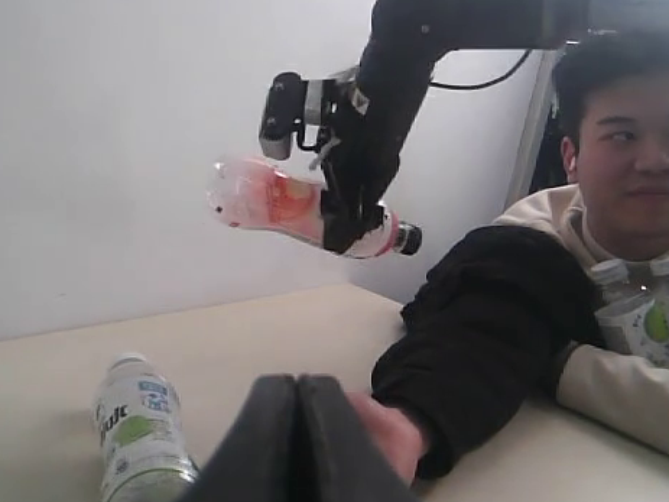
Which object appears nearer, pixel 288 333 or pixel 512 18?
pixel 512 18

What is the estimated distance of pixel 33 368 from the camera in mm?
709

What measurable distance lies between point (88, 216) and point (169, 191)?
0.11 meters

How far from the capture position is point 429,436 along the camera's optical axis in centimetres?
62.3

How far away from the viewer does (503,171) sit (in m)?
1.42

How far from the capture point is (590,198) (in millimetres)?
789

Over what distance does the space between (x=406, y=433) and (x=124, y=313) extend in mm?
451

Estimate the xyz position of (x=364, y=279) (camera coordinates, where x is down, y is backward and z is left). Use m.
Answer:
(0.050, -1.242, -0.053)

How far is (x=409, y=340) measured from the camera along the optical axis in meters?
0.74

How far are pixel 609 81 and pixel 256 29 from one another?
1.350 feet

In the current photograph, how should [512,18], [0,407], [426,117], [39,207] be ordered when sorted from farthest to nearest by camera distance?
[426,117] → [39,207] → [0,407] → [512,18]

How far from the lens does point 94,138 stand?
767mm

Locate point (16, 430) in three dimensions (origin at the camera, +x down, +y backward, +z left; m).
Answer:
(0.151, -0.594, 0.268)

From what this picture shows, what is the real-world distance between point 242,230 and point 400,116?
50.5cm

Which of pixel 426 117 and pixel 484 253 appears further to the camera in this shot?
pixel 426 117

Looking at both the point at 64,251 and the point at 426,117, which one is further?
the point at 426,117

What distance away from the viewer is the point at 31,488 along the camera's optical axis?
52.2 cm

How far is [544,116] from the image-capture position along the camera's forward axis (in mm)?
1368

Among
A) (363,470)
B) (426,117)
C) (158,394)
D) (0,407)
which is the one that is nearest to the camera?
(363,470)

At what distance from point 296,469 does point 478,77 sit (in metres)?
1.21

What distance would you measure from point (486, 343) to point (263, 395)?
662 mm

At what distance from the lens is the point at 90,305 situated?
2.744ft

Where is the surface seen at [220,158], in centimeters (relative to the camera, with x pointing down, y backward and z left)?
(-11.9, -90.7, 14.7)
